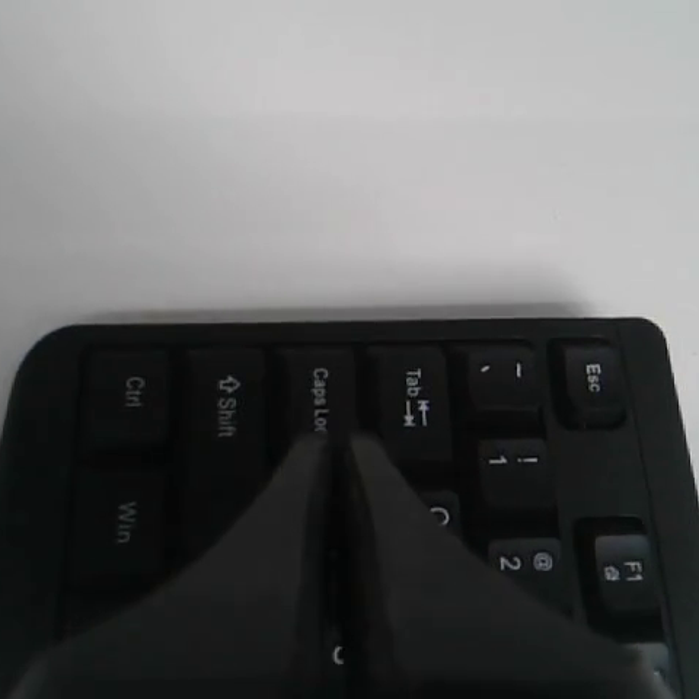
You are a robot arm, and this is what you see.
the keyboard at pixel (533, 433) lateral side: right
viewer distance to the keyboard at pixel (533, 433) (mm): 146
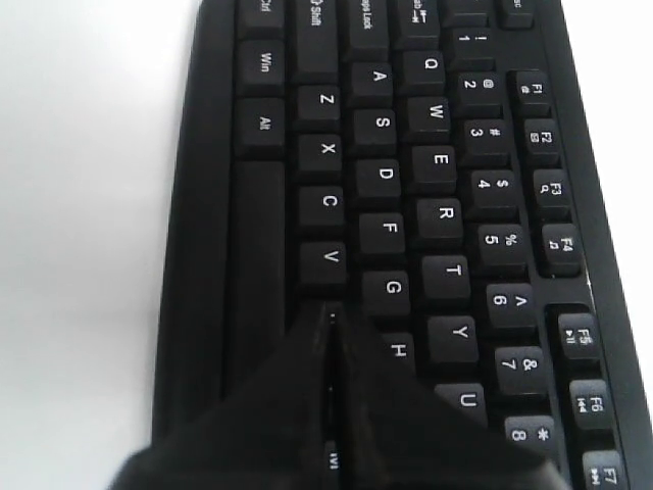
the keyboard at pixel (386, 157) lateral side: right
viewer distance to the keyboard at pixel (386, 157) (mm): 170
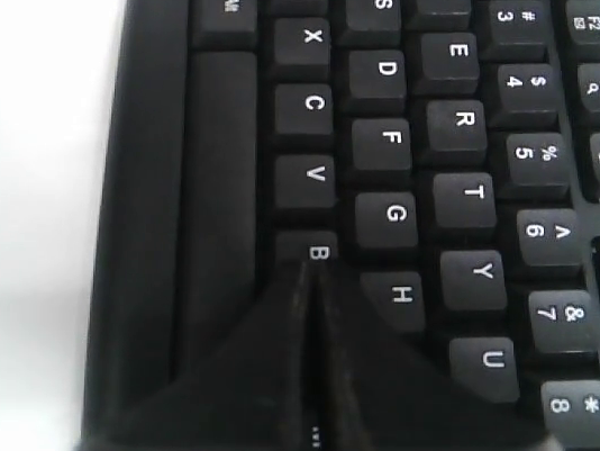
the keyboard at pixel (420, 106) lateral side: right
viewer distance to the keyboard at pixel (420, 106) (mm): 140
